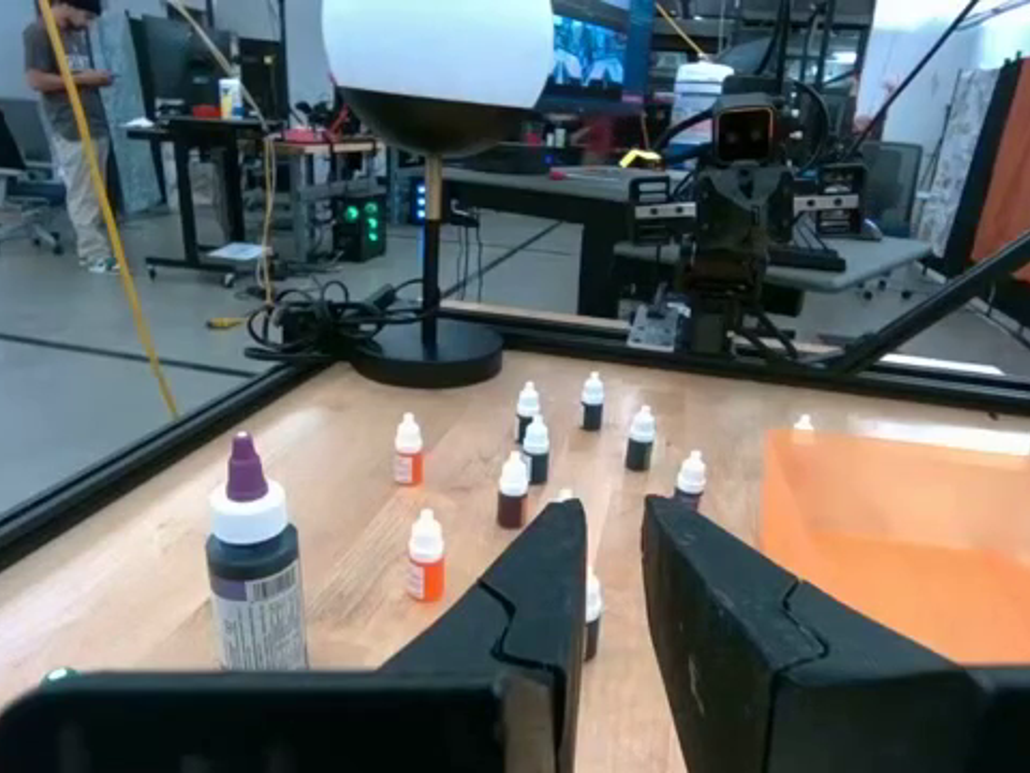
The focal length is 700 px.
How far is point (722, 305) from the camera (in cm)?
73.4
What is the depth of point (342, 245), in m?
4.70
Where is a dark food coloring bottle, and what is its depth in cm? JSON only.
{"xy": [516, 471], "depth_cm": 42.4}
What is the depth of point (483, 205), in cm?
130.6
